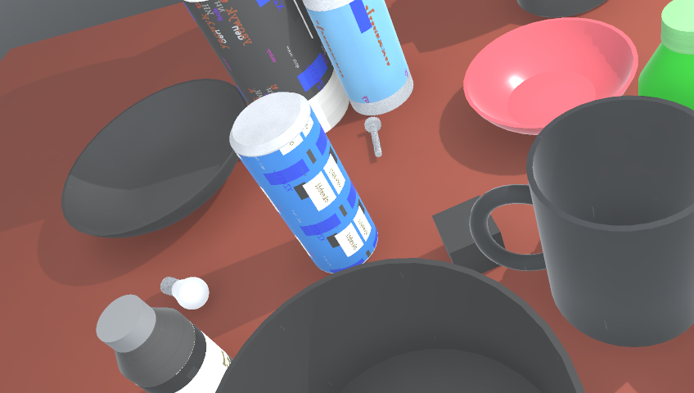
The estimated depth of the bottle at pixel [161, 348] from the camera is 13.1 inches.
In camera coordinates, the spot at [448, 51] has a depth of 21.4 inches.
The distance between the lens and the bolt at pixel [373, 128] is 19.6 inches.
